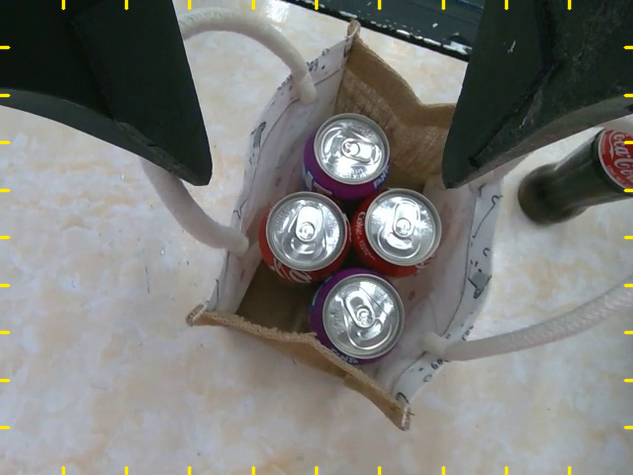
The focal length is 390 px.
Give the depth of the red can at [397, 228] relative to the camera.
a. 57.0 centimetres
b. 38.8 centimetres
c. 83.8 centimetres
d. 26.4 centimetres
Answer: d. 26.4 centimetres
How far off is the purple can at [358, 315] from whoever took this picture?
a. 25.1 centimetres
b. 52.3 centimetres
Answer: a. 25.1 centimetres
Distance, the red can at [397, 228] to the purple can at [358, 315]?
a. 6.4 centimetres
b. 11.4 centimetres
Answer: a. 6.4 centimetres
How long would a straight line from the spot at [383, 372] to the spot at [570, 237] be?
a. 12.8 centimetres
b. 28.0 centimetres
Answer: b. 28.0 centimetres
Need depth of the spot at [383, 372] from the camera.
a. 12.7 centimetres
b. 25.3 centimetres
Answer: b. 25.3 centimetres
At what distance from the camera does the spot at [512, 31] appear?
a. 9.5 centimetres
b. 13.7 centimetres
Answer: a. 9.5 centimetres
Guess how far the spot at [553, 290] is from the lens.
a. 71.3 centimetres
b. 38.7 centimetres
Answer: b. 38.7 centimetres
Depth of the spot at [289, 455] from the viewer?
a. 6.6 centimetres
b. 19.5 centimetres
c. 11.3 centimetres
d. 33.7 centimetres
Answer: d. 33.7 centimetres
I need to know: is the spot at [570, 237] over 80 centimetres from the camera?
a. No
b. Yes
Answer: a. No
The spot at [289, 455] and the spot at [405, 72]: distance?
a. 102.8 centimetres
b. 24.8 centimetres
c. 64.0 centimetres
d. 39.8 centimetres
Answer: d. 39.8 centimetres
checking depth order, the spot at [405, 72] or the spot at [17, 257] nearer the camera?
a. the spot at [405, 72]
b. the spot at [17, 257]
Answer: b. the spot at [17, 257]
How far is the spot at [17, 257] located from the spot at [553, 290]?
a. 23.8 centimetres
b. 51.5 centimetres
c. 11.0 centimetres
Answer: b. 51.5 centimetres
